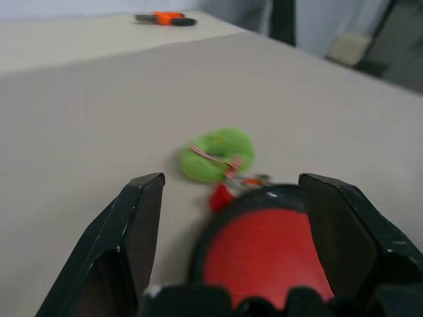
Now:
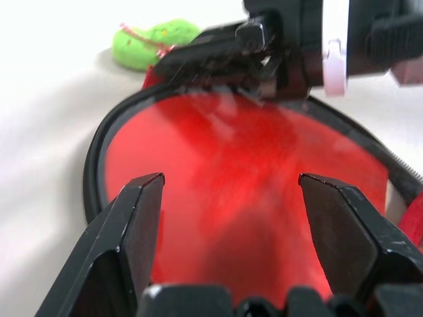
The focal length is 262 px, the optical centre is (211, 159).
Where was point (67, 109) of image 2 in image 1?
hidden
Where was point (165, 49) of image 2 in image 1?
[230, 162]
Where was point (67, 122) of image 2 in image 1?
hidden
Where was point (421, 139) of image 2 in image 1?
out of view
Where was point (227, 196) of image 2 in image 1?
out of view
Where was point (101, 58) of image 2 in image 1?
[168, 165]
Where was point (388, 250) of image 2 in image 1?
on the gripper
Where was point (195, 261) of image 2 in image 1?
out of view
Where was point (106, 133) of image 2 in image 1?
[200, 261]
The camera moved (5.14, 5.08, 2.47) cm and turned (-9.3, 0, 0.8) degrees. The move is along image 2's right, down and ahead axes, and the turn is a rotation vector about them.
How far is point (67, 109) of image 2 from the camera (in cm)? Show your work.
Match in image 1: hidden, so can't triangulate
Depth ≈ 16.9 cm
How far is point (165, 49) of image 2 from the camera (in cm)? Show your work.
Match in image 1: (230, 162)
Lens distortion: small
With the camera's turn undone = (230, 162) rotated by (9.3, 0, -0.8) degrees = (230, 119)
Parallax in y = 119 - 49 = 70 px
Pixels from centre = 119 - 159 = -40 px
Depth = (focal length · move down - pixels from centre · move ahead) / parallax = (262 · 5.08 - (-40) · 2.47) / 70 = (1330.96 - (-98.8)) / 70 = 1429.76 / 70 = 20.4 cm
